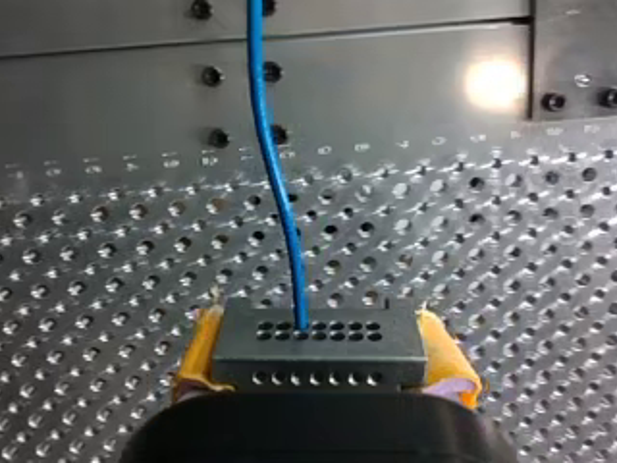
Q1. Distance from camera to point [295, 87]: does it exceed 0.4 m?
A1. No

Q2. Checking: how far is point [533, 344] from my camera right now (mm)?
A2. 338

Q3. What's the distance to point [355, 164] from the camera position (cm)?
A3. 30.6

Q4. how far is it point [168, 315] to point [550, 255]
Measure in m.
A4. 0.216

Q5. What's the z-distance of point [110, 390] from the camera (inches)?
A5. 13.2

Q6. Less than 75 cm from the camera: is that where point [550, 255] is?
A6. Yes

